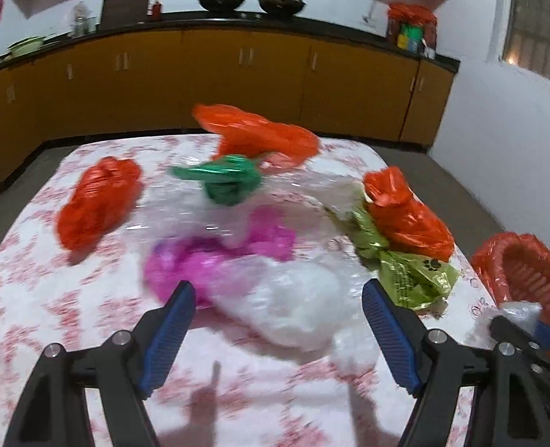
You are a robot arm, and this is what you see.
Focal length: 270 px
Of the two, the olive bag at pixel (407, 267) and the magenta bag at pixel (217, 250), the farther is the olive bag.
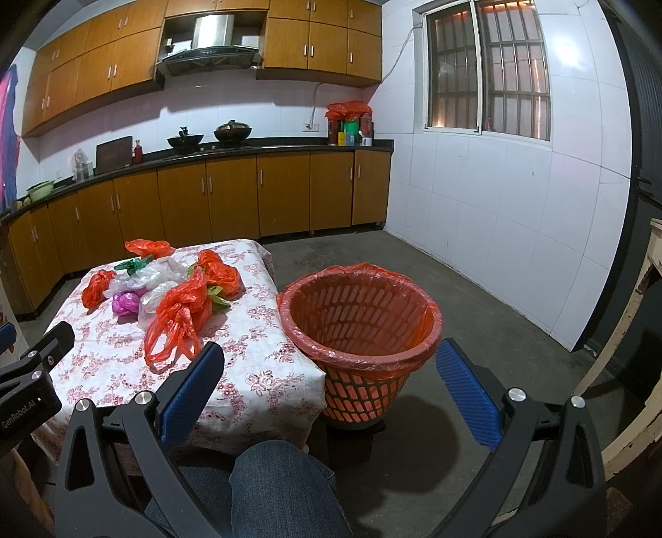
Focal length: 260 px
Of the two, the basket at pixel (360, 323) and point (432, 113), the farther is point (432, 113).
